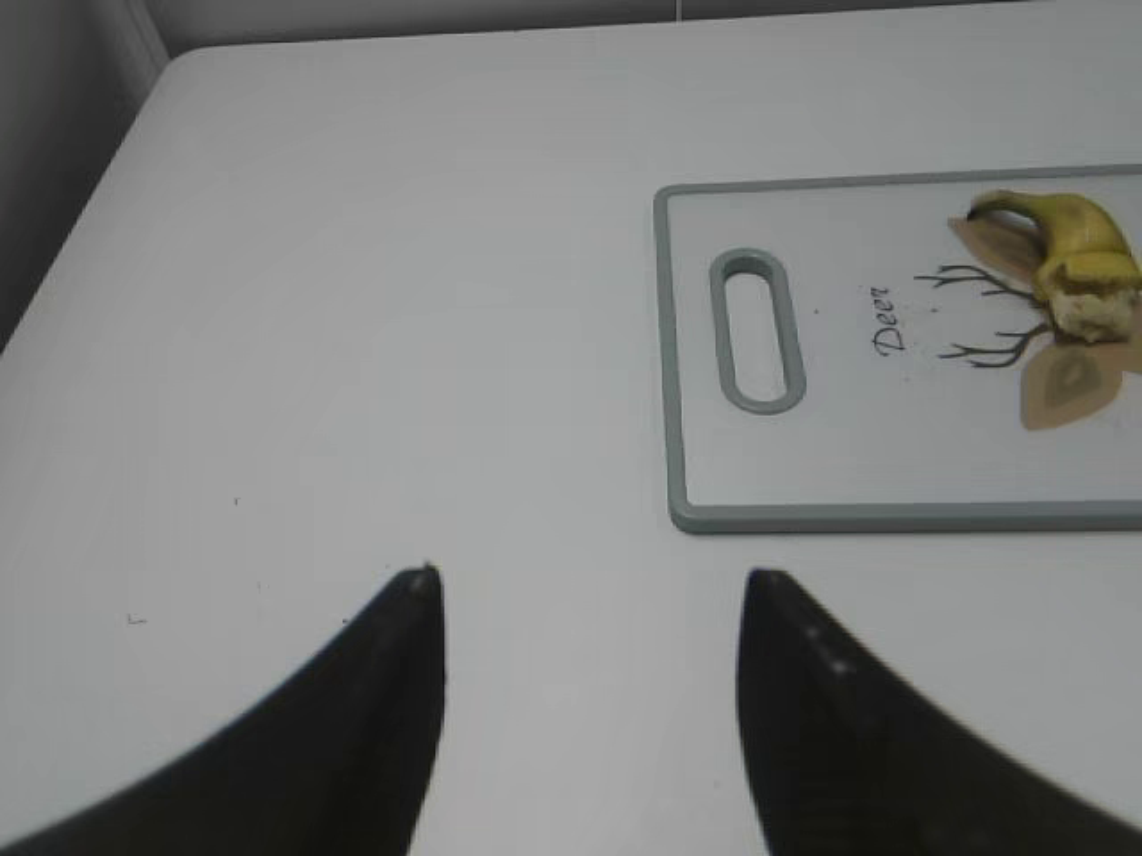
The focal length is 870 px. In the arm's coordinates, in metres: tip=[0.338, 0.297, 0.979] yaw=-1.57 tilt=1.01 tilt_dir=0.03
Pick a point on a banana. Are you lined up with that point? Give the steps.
Banana: pixel (1071, 257)
Going straight down, the gripper lands: below the image
Offset right in the image ≈ 0.225 m
Offset up in the image ≈ 0.269 m
Image right, in the arm's axes = (cos(yaw), sin(yaw)) = (cos(-1.57), sin(-1.57)) = (0.001, -1.000)
Image up, in the arm's axes = (-sin(yaw), cos(yaw)) = (1.000, 0.001)
Move = offset right * image right + offset up * image up = 0.225 * (0.001, -1.000) + 0.269 * (1.000, 0.001) = (0.269, -0.225) m
Goal = tip + move = (0.338, 0.297) + (0.269, -0.225) = (0.607, 0.072) m
Length of the move = sqrt(0.269^2 + (-0.225)^2) = 0.351 m
Lined up (within 0.02 m)? 0.351 >= 0.02, so no
